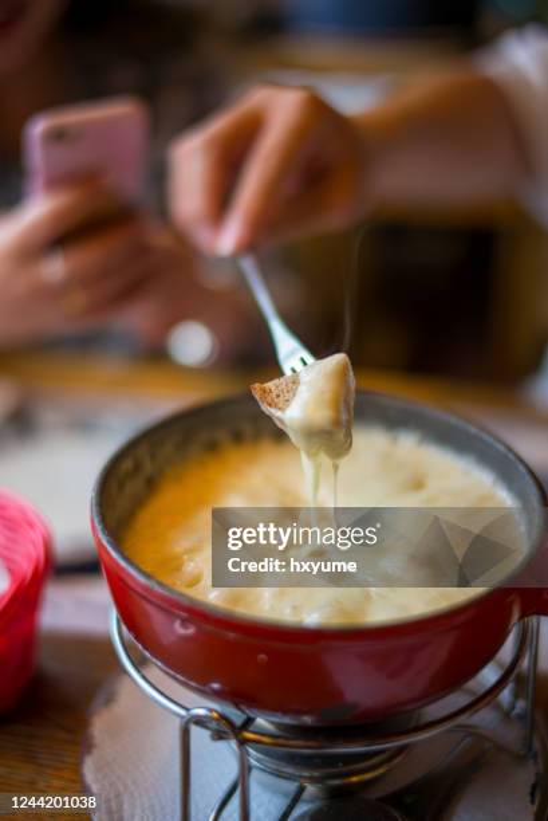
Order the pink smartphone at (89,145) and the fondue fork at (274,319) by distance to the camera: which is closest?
The fondue fork sits closer.
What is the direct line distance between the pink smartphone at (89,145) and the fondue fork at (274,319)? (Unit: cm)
Around 24.2 centimetres, point to point.
